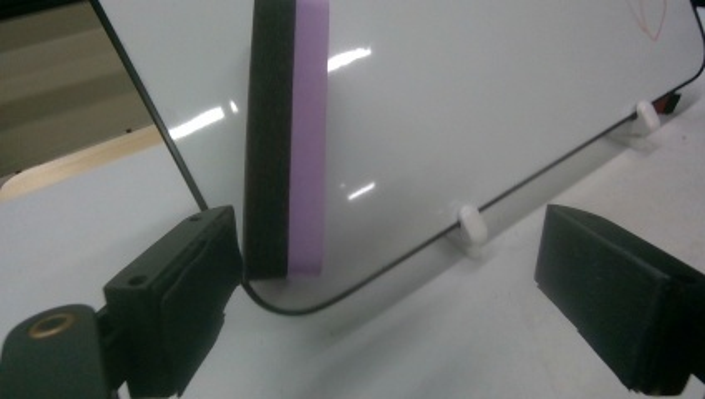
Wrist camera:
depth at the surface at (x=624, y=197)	23.9 centimeters
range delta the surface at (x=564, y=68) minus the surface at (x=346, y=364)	5.3 centimeters
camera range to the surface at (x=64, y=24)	100.7 centimeters
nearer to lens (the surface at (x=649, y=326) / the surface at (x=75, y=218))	the surface at (x=649, y=326)
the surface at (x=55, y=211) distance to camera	29.9 centimeters
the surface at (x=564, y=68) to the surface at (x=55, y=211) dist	40.5 centimeters
